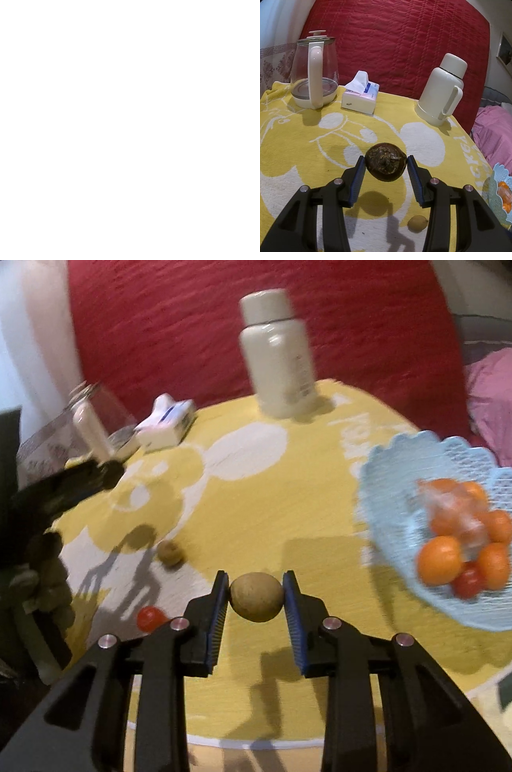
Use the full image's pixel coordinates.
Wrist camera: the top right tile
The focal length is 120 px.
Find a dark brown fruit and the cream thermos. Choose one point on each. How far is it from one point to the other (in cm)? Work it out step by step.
Dark brown fruit: at (386, 161), depth ≈ 10.9 cm
Cream thermos: at (442, 90), depth ≈ 32.3 cm
Offset across the image ≈ 22.4 cm
Depth offset = 32.3 - 10.9 = 21.4 cm
Straight-line distance = √(offset across the image² + depth offset²) = √(22.4² + 21.4²) = 31.0 cm
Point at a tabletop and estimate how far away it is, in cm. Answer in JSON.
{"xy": [290, 139], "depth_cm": 18.1}
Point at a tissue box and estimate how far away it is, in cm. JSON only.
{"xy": [360, 99], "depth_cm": 29.9}
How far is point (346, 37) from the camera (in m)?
0.601
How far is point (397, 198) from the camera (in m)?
0.170
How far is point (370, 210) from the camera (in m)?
0.144
